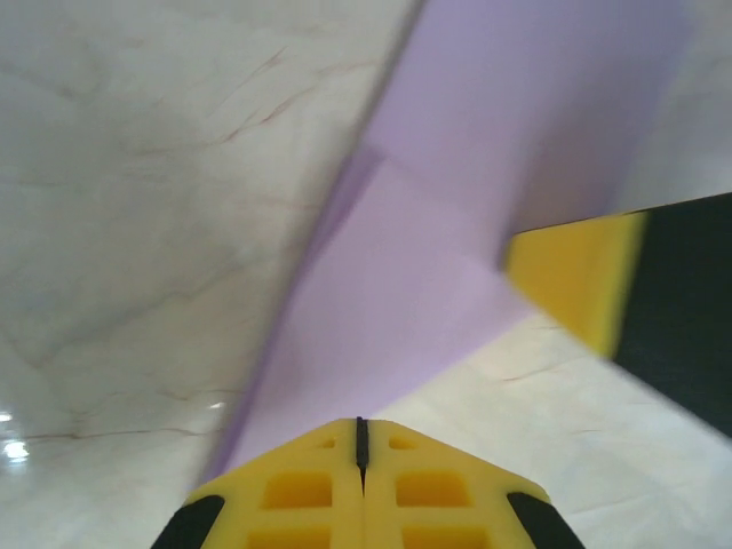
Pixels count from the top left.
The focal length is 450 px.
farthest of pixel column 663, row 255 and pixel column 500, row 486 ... pixel column 663, row 255
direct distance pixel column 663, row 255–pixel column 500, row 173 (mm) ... 49
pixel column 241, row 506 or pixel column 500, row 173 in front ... pixel column 241, row 506
